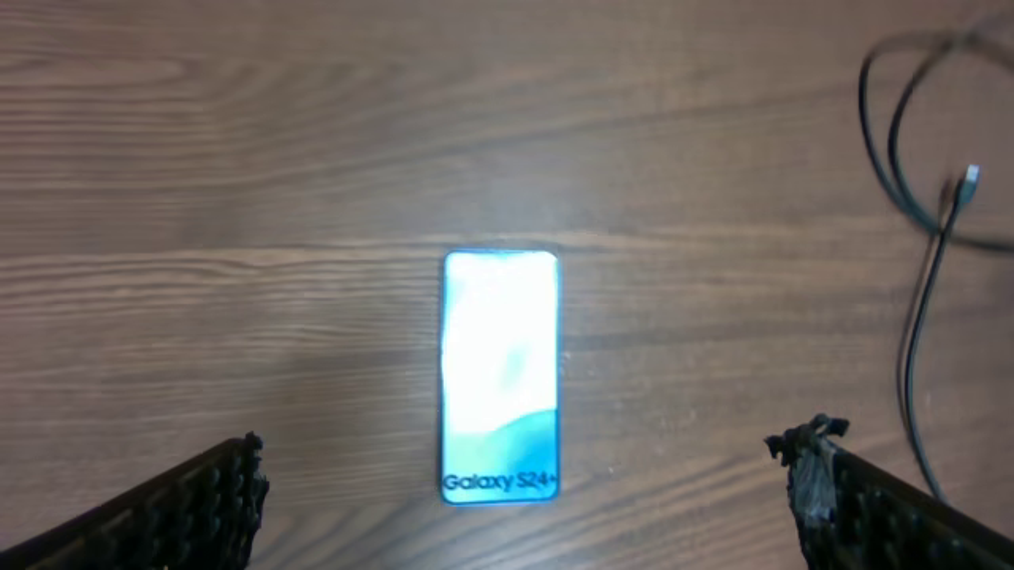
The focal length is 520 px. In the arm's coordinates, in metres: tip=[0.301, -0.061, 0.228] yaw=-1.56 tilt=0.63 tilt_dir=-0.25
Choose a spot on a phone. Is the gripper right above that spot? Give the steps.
Phone: at (501, 284)
Spot straight below the gripper: (436, 392)
Offset right in the image ≈ 0.039 m
Offset up in the image ≈ 0.070 m
Image right, in the arm's axes = (cos(yaw), sin(yaw)) = (cos(-1.56), sin(-1.56)) = (0.011, -1.000)
Image up, in the arm's axes = (-sin(yaw), cos(yaw)) = (1.000, 0.011)
Move = offset right · image right + offset up · image up = 0.039 · (0.011, -1.000) + 0.070 · (1.000, 0.011) = (0.070, -0.038) m
Target = tip + move = (0.301, -0.061) + (0.070, -0.038) = (0.371, -0.099) m
Length of the move = √(0.070² + (-0.038)²) = 0.080 m
Lined up (within 0.02 m)? 0.080 ≥ 0.02, so no
